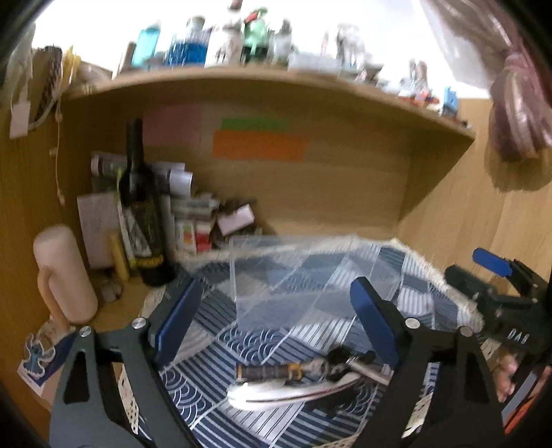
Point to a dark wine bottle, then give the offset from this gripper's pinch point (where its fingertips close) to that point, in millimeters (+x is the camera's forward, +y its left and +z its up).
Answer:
(145, 214), offset (151, 200, 48)

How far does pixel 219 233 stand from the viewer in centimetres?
43.0

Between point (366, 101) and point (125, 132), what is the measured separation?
1.671 feet

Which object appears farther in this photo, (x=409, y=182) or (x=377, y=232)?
(x=377, y=232)

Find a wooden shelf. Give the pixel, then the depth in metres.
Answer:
(276, 79), 0.219 metres

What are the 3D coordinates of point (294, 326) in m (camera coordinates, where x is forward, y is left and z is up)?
(0.285, -0.027, -0.152)

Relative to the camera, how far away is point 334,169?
19.30 inches

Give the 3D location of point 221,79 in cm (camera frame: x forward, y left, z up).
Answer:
(22.1, 7.0, 18.4)

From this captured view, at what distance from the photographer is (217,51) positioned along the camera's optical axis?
20.9 cm

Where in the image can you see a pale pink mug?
(64, 276)

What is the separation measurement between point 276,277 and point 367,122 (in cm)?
42.0

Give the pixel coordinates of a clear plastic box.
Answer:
[297,276]

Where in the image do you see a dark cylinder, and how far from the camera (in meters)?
(266, 372), 0.204 meters

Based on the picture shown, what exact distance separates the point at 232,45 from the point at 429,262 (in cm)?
60.6

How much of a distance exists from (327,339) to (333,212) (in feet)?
1.116

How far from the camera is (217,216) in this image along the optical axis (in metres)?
0.420

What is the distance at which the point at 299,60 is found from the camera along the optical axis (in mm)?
192

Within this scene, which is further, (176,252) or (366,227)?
(366,227)

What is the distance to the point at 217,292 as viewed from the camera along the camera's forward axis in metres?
0.333

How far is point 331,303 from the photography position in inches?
10.86

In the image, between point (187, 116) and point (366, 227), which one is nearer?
point (187, 116)

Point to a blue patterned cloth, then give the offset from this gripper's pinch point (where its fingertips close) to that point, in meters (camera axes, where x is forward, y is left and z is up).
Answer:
(214,389), offset (0.048, 0.070, -0.156)

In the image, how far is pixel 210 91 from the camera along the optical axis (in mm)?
296
